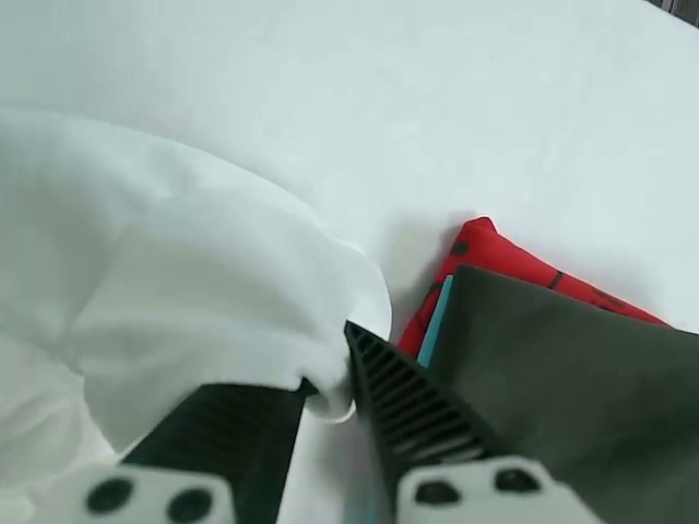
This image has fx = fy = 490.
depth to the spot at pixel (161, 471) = 8 cm.
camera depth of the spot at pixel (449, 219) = 25 cm.
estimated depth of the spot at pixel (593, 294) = 25 cm.
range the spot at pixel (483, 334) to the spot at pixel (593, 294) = 9 cm.
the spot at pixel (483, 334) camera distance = 19 cm.
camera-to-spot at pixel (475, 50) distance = 26 cm.
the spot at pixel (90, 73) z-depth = 23 cm.
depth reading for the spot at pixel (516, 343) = 19 cm.
